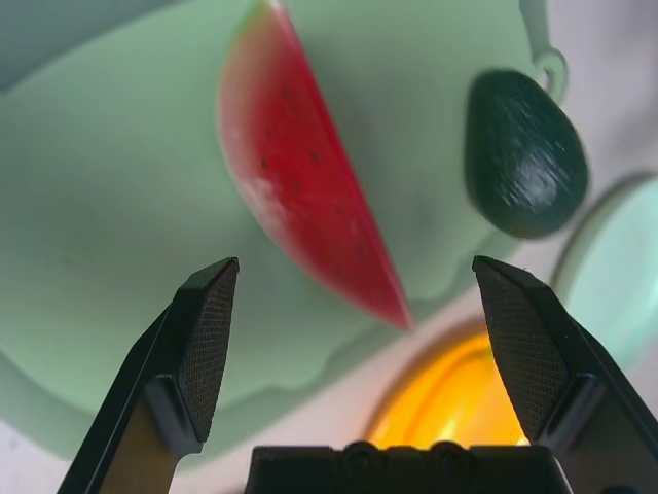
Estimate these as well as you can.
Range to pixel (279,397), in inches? roughly 8.5 inches
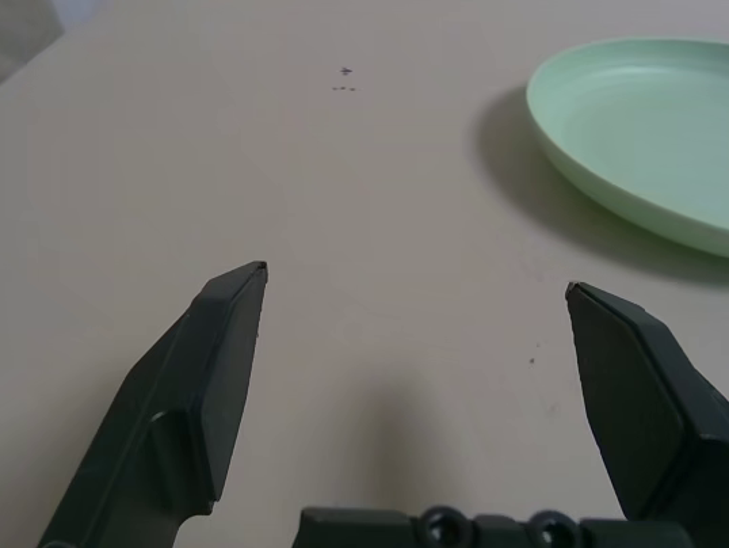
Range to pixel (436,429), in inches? roughly 6.0 inches
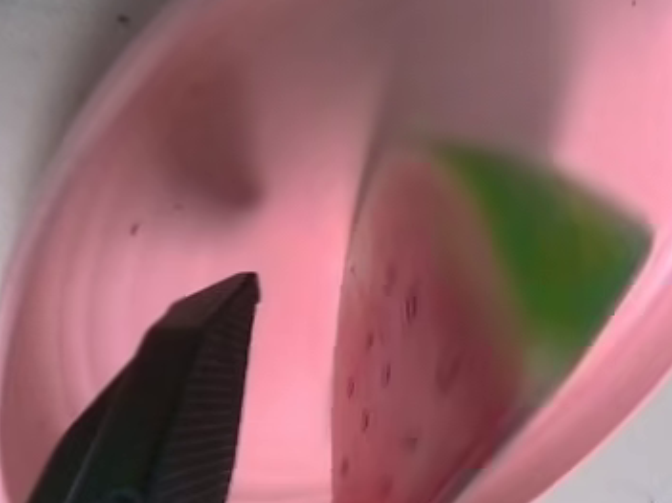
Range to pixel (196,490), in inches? roughly 3.7 inches
